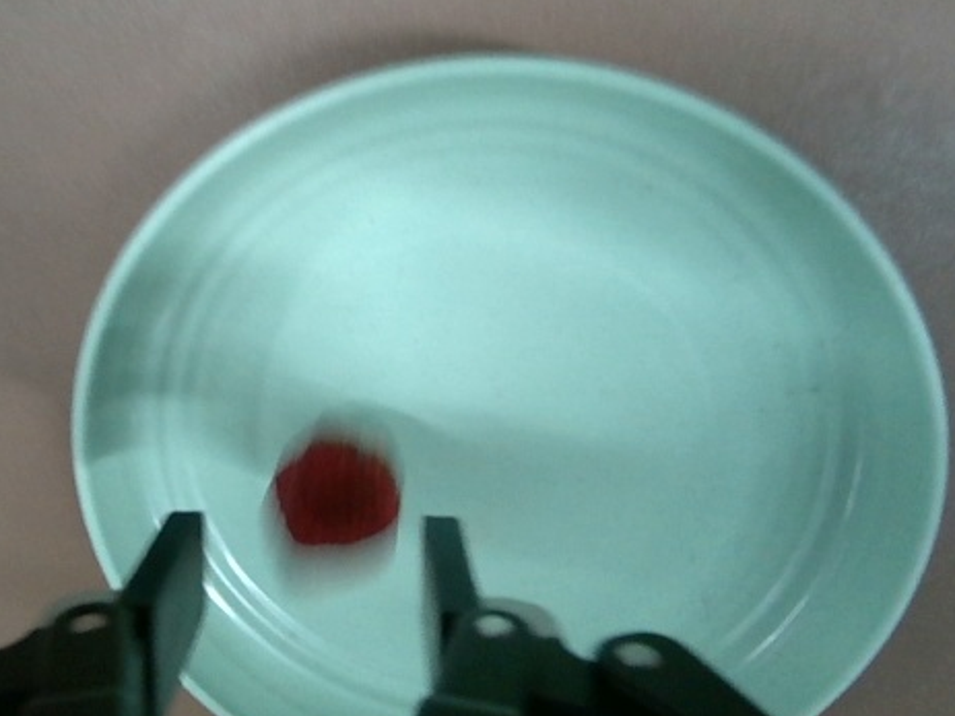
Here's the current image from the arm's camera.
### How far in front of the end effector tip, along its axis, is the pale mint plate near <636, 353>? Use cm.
3

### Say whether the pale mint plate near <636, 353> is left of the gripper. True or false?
false

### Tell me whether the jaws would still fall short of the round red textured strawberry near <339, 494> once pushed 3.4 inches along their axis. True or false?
false

